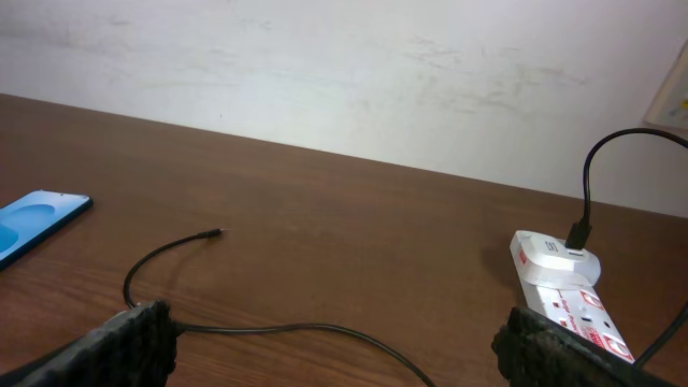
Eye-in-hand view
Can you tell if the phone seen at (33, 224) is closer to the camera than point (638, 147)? Yes.
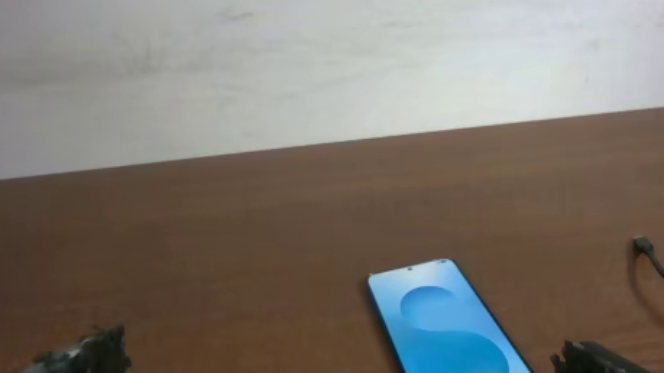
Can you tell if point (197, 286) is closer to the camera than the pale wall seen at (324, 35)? Yes.
